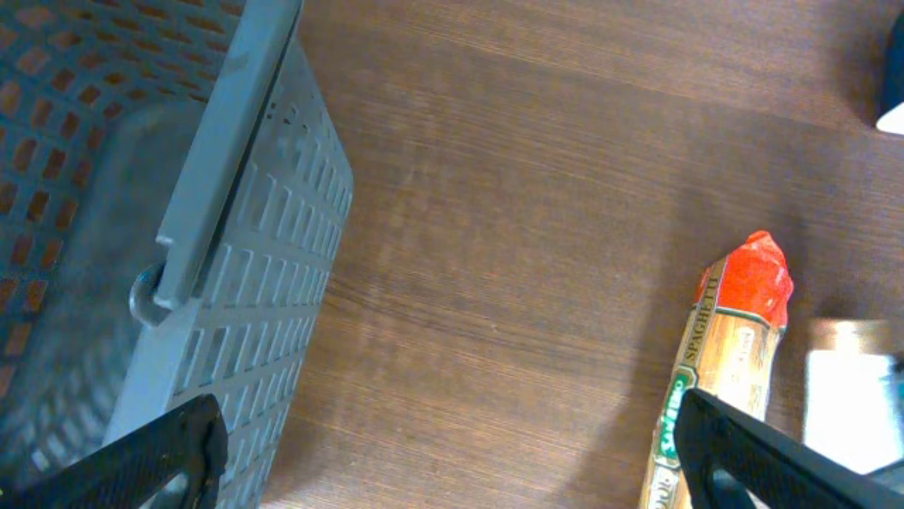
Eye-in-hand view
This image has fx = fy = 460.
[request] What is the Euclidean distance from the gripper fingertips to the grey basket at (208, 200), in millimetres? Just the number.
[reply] 103
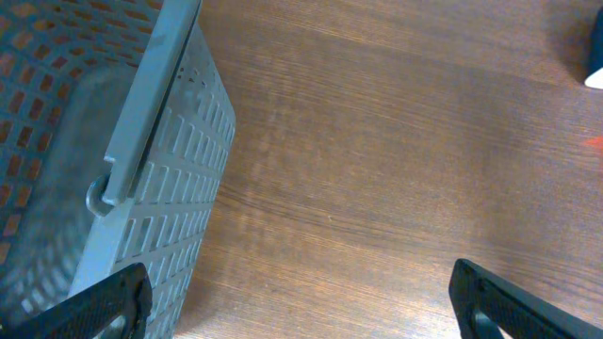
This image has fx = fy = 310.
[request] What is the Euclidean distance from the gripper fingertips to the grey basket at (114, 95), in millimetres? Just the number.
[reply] 441
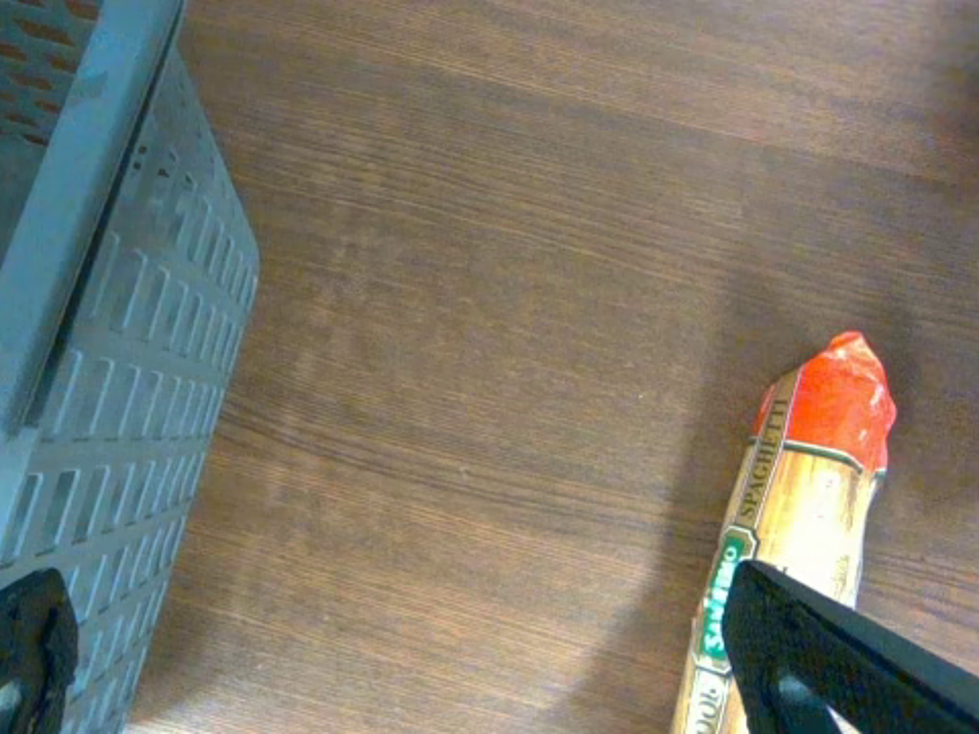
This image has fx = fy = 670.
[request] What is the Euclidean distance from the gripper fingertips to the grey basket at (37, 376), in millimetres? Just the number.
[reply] 101
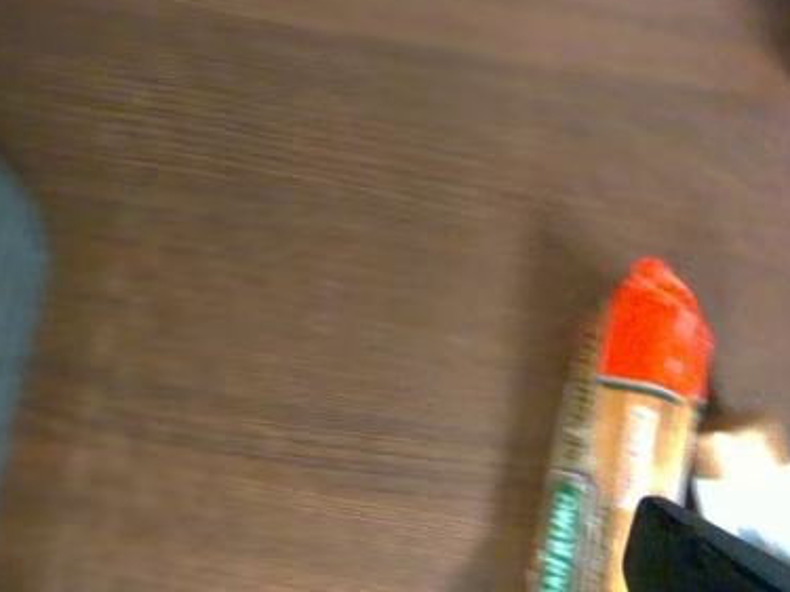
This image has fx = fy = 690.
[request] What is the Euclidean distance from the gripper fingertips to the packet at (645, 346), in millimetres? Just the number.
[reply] 309
